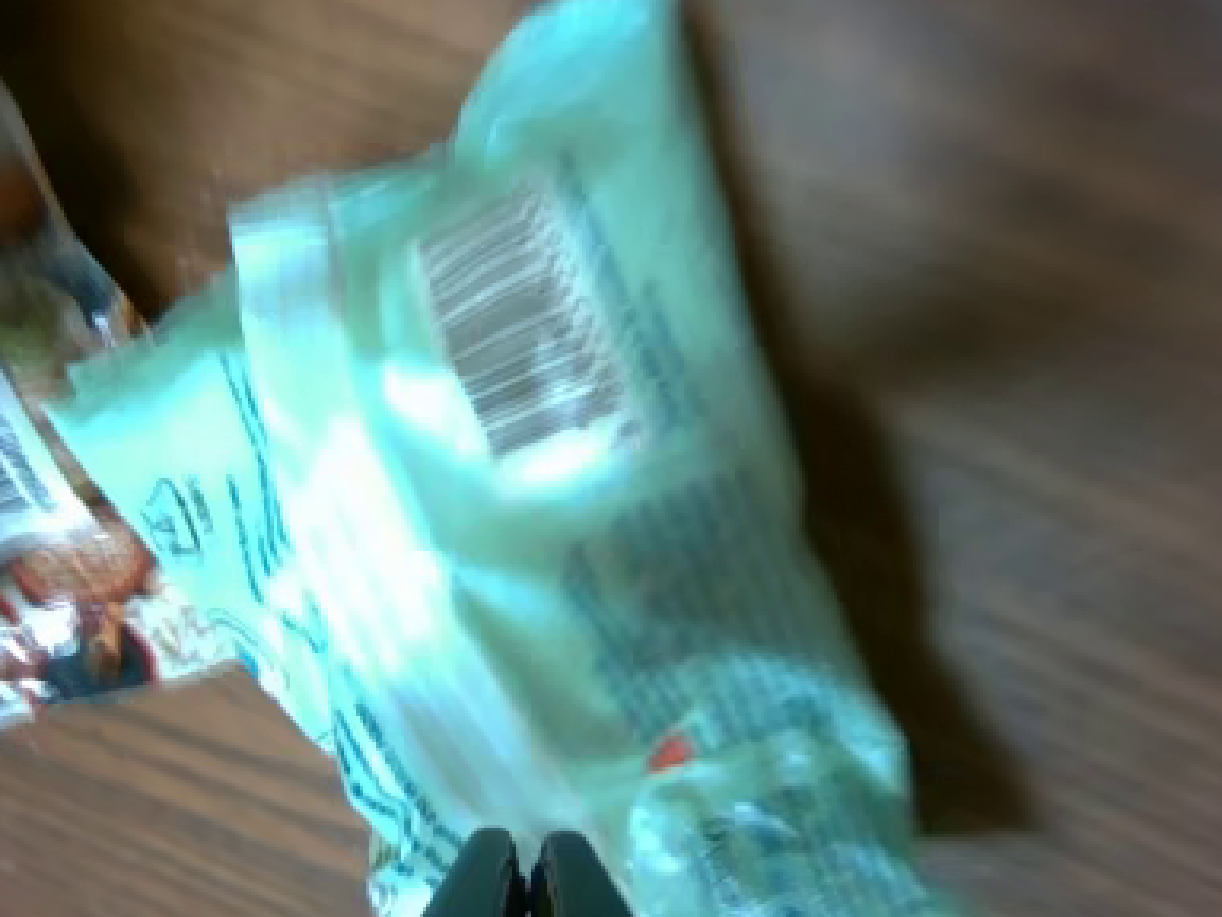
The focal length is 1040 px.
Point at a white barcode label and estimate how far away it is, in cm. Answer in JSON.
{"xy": [513, 304], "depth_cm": 9.5}
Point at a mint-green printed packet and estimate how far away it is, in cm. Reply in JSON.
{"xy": [583, 673], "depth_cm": 10.3}
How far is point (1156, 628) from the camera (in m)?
0.12
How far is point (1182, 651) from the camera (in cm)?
11.6
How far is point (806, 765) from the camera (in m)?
0.11
